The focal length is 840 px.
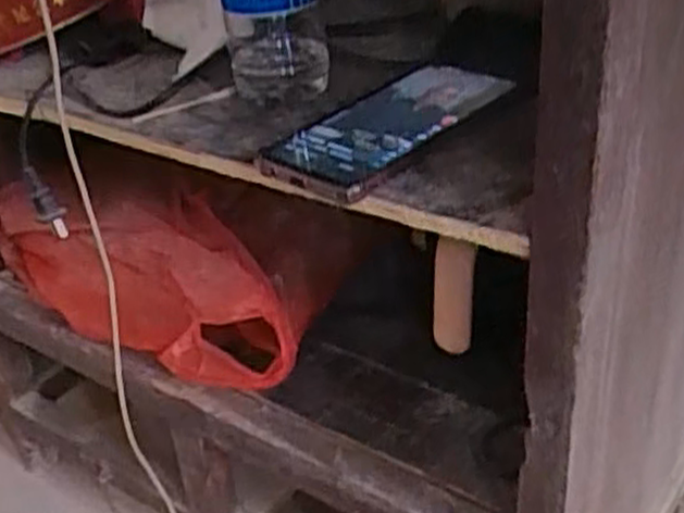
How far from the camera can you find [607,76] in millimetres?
331

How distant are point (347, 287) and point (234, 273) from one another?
0.15 metres

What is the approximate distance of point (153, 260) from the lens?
659 millimetres

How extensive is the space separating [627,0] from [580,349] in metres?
0.16

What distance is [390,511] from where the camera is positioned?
55.5cm

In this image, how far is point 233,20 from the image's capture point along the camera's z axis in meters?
0.52

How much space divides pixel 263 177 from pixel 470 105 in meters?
0.13

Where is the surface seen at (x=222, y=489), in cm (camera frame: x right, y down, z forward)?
(-10.0, 19.5, 70.6)

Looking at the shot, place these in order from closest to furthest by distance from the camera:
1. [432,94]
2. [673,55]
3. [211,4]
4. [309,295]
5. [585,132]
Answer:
1. [585,132]
2. [673,55]
3. [432,94]
4. [211,4]
5. [309,295]

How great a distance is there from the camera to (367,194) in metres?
0.43

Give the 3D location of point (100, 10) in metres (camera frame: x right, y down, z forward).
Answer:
(-0.189, -0.193, 0.663)

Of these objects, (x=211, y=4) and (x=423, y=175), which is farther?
(x=211, y=4)

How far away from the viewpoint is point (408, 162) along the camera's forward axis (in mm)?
456

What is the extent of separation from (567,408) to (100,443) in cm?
55.8

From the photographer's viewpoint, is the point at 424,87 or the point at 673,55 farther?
the point at 424,87

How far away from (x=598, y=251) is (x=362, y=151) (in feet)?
0.47

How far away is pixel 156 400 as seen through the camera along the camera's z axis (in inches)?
26.78

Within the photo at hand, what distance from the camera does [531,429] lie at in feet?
1.45

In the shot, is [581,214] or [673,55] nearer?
[581,214]

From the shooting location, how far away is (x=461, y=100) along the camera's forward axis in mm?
502

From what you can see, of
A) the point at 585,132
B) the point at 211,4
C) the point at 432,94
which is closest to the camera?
the point at 585,132

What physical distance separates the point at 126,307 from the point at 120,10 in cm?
24.2

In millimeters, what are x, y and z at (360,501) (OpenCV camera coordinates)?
(12, 165, 569)
